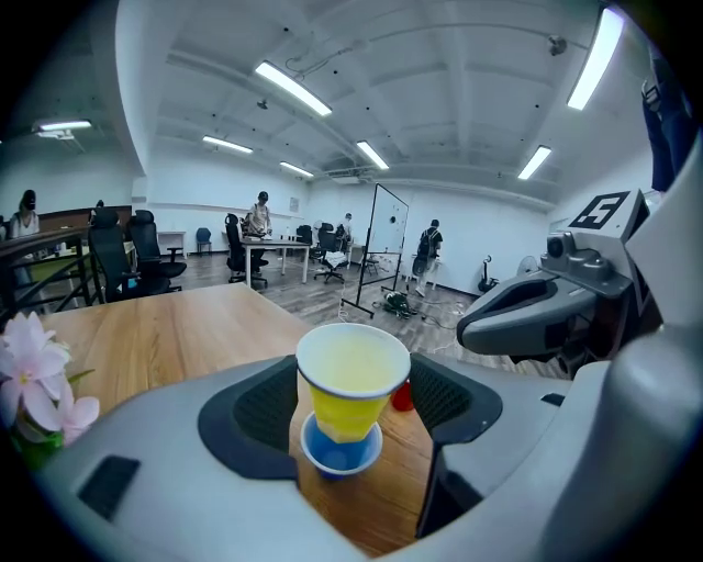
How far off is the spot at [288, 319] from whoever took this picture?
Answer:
45 cm
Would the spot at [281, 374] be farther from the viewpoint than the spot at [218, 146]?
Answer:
No
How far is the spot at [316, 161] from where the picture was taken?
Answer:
501 cm
